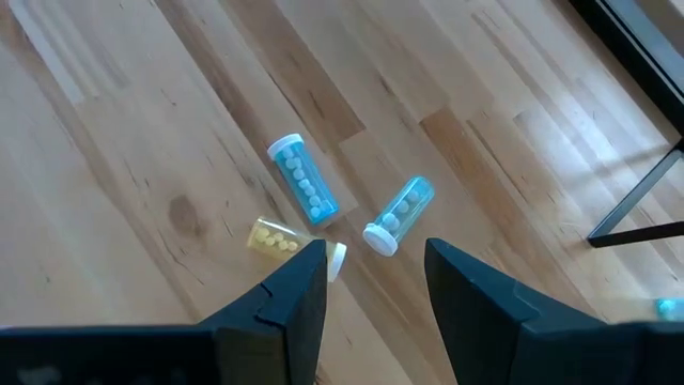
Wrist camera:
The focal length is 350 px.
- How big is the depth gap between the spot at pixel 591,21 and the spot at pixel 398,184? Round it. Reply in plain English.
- The spot at pixel 591,21 sits 12 cm further back.
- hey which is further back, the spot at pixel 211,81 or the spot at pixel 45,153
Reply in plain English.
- The farther one is the spot at pixel 211,81.
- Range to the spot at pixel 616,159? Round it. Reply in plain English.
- 35 cm, roughly.
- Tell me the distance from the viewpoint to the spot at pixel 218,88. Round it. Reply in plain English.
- It's roughly 27 cm from the lens.
